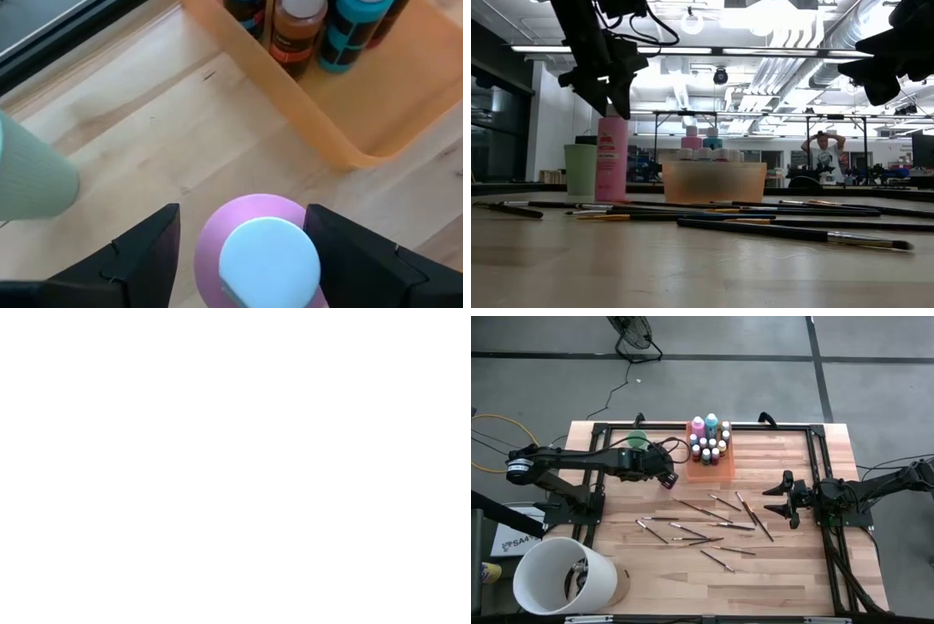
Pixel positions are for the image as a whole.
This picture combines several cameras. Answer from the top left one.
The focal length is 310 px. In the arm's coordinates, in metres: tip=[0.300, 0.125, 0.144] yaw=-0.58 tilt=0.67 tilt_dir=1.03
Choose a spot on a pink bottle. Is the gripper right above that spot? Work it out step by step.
Pink bottle: at (261, 267)
Spot straight below the gripper: (241, 223)
Offset right in the image ≈ 0.003 m
Offset up in the image ≈ -0.016 m
Image right, in the arm's axes = (cos(yaw), sin(yaw)) = (cos(-0.58), sin(-0.58)) = (0.836, -0.548)
Image up, in the arm's axes = (-sin(yaw), cos(yaw)) = (0.548, 0.836)
Move = offset right × image right + offset up × image up = 0.003 × (0.836, -0.548) + (-0.016) × (0.548, 0.836) = (-0.006, -0.015) m
Target = tip + move = (0.300, 0.125) + (-0.006, -0.015) = (0.294, 0.110) m
Length of the move = √((-0.006)² + (-0.015)²) = 0.016 m
Lined up (within 0.02 m)? 0.016 < 0.02, so yes
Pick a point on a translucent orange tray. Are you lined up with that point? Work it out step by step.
Translucent orange tray: at (384, 109)
Spot straight below the gripper: (241, 223)
Offset right in the image ≈ 0.123 m
Offset up in the image ≈ 0.107 m
Image right, in the arm's axes = (cos(yaw), sin(yaw)) = (cos(-0.58), sin(-0.58)) = (0.836, -0.548)
Image up, in the arm's axes = (-sin(yaw), cos(yaw)) = (0.548, 0.836)
Move = offset right × image right + offset up × image up = 0.123 × (0.836, -0.548) + 0.107 × (0.548, 0.836) = (0.161, 0.022) m
Target = tip + move = (0.300, 0.125) + (0.161, 0.022) = (0.461, 0.147) m
Length of the move = √(0.161² + 0.022²) = 0.162 m
Lined up (within 0.02 m)? 0.162 ≥ 0.02, so no
